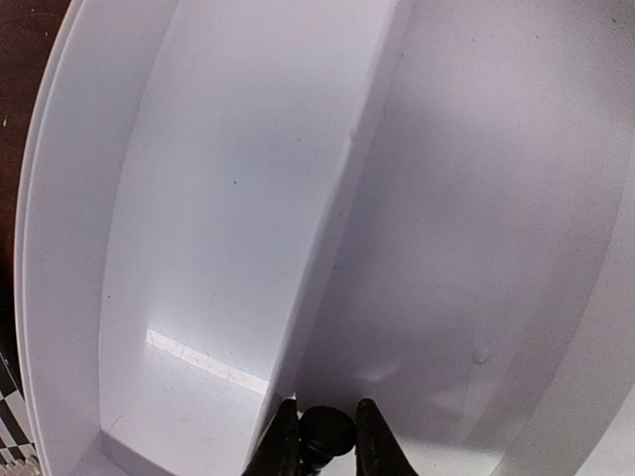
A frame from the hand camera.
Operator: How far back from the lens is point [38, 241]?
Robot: 0.073 m
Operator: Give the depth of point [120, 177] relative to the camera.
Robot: 0.099 m
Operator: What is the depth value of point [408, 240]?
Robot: 0.085 m
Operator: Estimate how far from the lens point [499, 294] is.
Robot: 0.082 m
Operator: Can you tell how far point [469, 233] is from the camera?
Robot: 0.082 m
